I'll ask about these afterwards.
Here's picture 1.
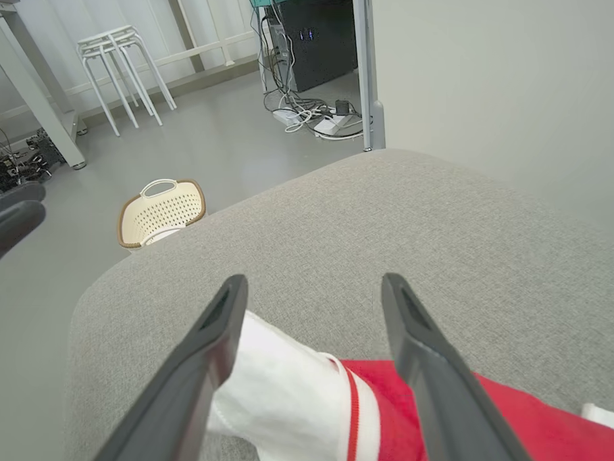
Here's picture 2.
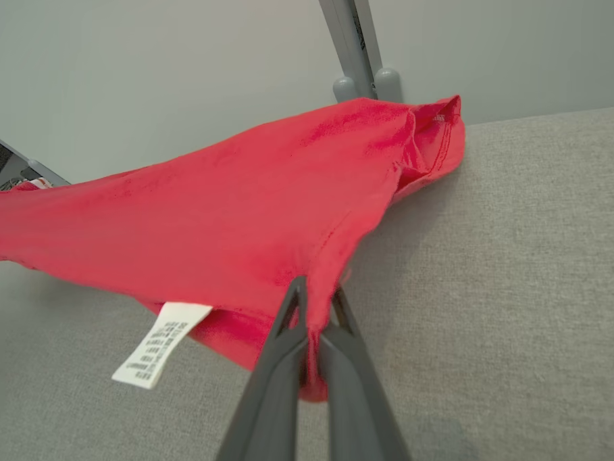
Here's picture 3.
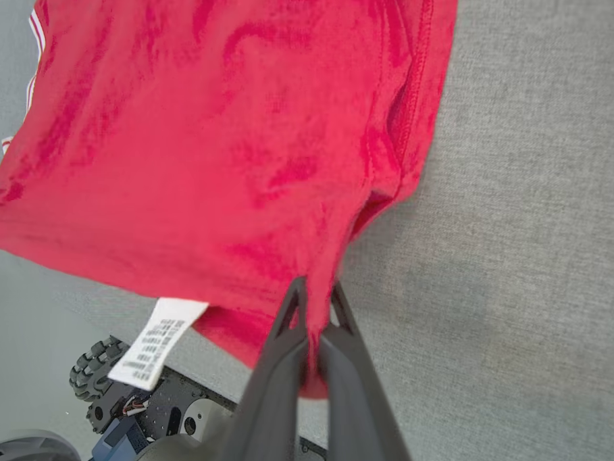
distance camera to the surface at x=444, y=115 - 159 mm
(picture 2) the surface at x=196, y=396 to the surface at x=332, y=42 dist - 507 mm
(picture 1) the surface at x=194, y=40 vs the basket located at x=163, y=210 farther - The surface at x=194, y=40
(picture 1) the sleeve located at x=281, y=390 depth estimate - 145 mm
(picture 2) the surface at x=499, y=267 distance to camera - 181 mm
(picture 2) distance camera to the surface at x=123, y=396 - 220 mm
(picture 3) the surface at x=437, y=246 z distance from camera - 151 mm
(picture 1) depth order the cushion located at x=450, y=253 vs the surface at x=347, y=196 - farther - The surface at x=347, y=196
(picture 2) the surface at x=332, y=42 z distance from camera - 515 mm
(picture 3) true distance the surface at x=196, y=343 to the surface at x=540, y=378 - 186 mm
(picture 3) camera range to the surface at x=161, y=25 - 231 mm
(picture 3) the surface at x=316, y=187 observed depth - 174 mm
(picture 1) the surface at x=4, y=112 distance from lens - 2116 mm
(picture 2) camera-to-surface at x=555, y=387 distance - 140 mm
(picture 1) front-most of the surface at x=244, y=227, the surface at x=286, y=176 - The surface at x=244, y=227
